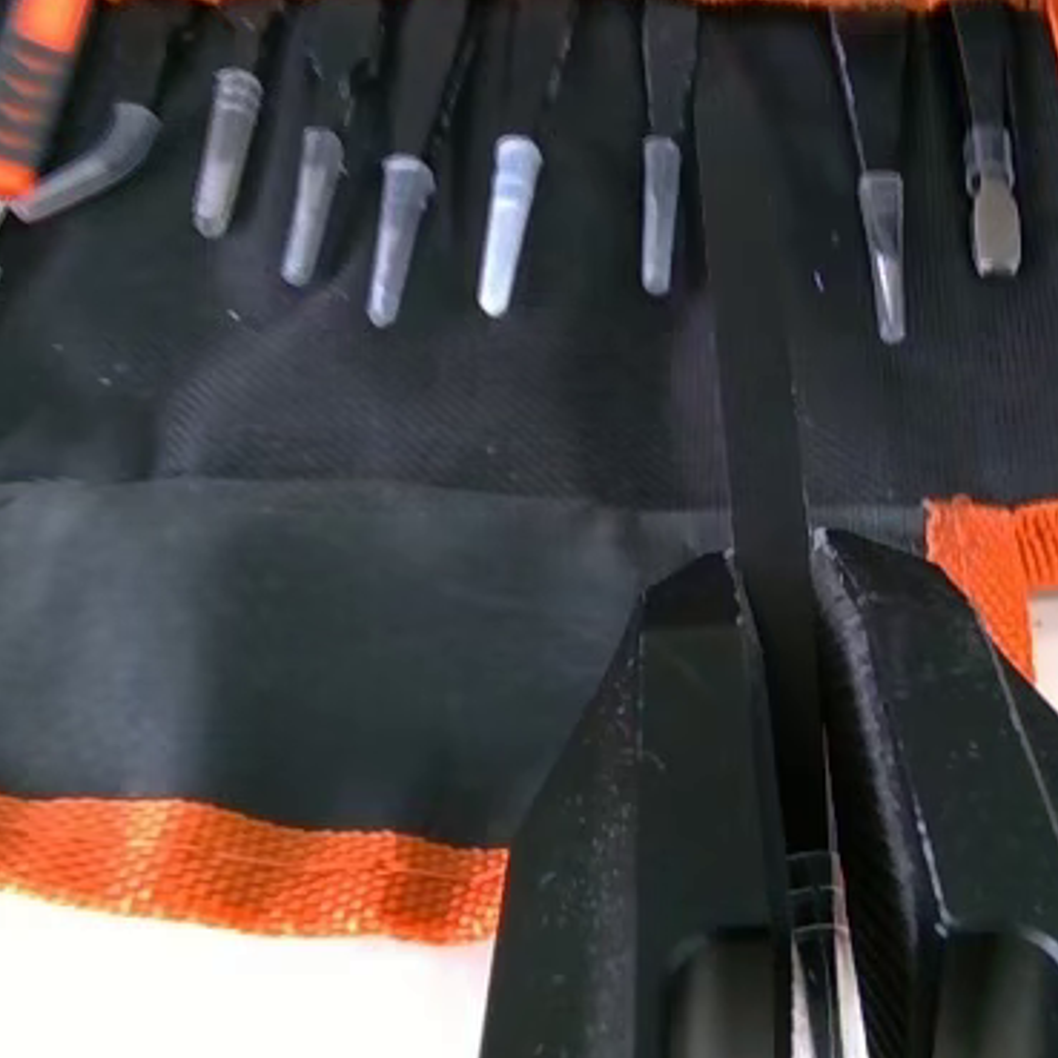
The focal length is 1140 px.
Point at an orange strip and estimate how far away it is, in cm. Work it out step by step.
Pixel: (176, 858)
Endpoints: (115, 909), (131, 801)
Size in pixels = √((131 - 115)² + (909 - 801)²) = 109 px
Physical size ≈ 1.0 cm
Depth = focal length · physical size / size in pixels = 1140 · 1.0 / 109 = 10.5 cm
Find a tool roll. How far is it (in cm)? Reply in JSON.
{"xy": [227, 626], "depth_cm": 12.2}
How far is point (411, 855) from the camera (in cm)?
11.5
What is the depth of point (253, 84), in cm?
16.2
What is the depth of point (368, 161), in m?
0.16
